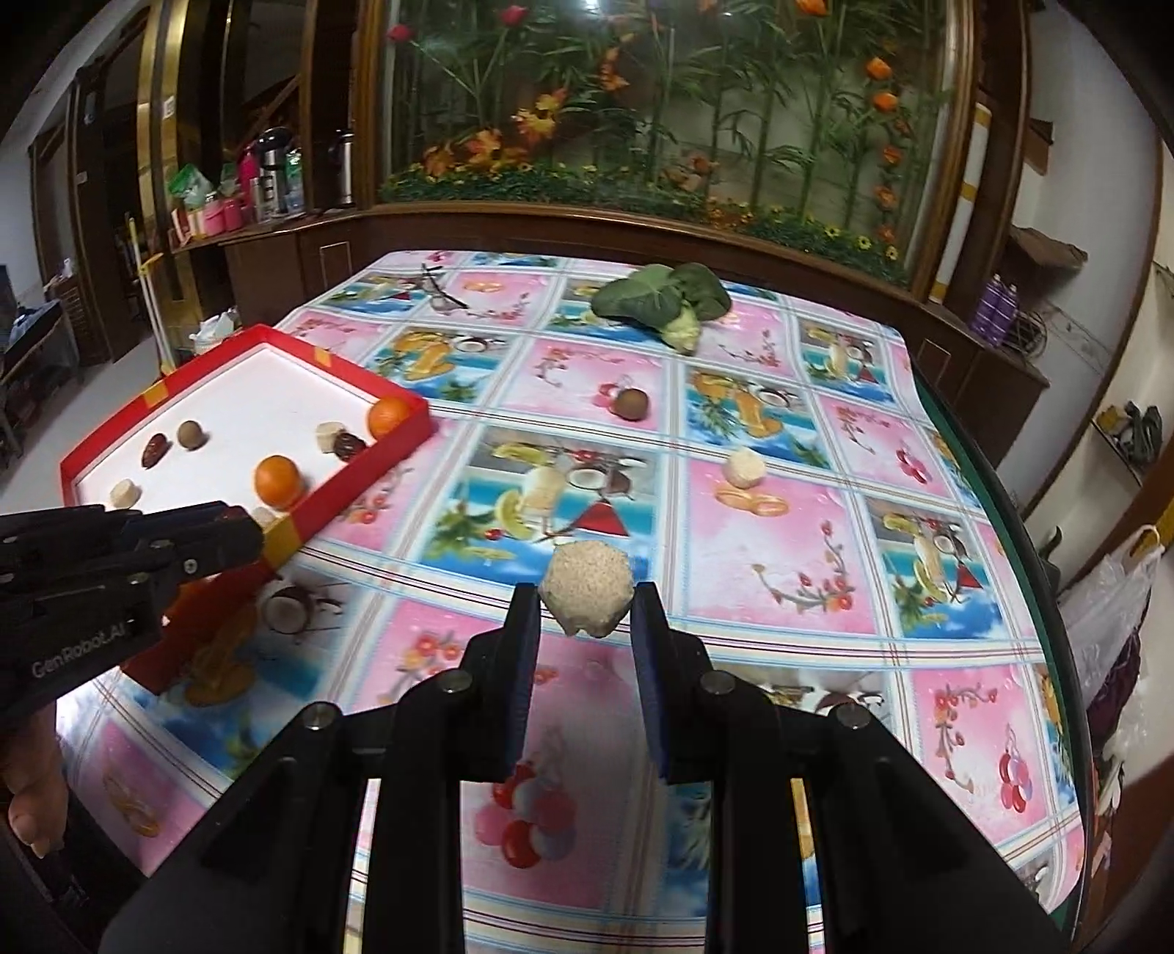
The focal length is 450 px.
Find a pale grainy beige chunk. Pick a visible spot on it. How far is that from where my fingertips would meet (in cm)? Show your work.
Where the fingertips would meet: pixel (585, 608), depth ≈ 12.9 cm
Pale grainy beige chunk: pixel (588, 588), depth ≈ 11.7 cm
Ahead = object depth - fingertip depth = 11.7 - 12.9 = -1.2 cm
Right of the fingertips ≈ 0.1 cm
Down from the fingertips ≈ -0.9 cm
Distance = √(ahead² + right² + down²) = √((-1.2)² + 0.1² + (-0.9)²) = 1.5 cm
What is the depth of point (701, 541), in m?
0.247
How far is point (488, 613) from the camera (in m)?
0.204
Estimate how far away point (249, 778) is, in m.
0.046
